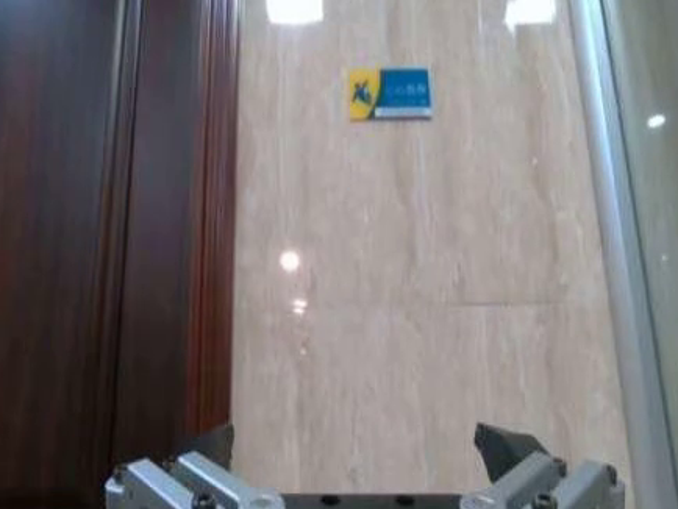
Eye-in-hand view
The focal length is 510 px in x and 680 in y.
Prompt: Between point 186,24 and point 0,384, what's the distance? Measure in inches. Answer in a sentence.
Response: The actual distance between point 186,24 and point 0,384 is close to 20.1 in.

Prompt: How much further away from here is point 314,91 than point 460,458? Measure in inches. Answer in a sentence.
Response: The difference in camera distance, point 314,91 minus point 460,458, is 4.6 in.

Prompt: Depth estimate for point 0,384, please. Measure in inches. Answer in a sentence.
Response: The camera is separated from point 0,384 by 28.0 in.

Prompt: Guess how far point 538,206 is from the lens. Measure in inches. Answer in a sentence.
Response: Measured from the camera, point 538,206 is 28.8 in away.

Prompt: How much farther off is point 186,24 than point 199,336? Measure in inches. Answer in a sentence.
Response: The front-to-back separation from point 199,336 back to point 186,24 is 9.2 in.

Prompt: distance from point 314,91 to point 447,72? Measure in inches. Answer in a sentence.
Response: Measured in 3D, the distance from point 314,91 to point 447,72 is 7.9 in.

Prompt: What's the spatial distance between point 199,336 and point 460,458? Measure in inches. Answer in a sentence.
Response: The 3D distance between point 199,336 and point 460,458 comes to 13.5 in.

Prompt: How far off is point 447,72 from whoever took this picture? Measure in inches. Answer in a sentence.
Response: The photo places point 447,72 at a depth of 30.4 in.

